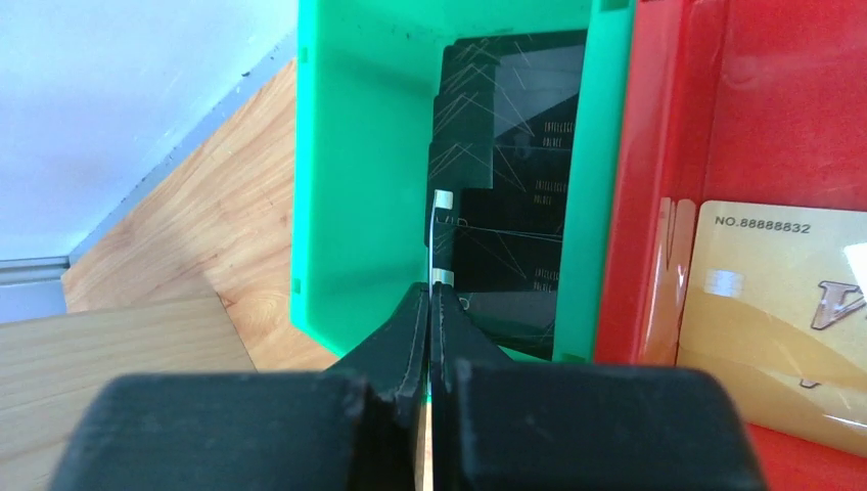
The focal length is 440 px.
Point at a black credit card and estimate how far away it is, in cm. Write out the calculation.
Location: (513, 118)
Edges: (504, 145), (506, 91)
Size in pixels = √((506 − 504)² + (145 − 91)²) = 54 px
Real size ≈ 2.3 cm
Distance from the camera = focal length × real size ÷ size in pixels = 440 × 2.3 ÷ 54 = 18.7 cm
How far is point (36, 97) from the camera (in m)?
0.304
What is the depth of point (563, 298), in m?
0.110
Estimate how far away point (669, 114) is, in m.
0.095
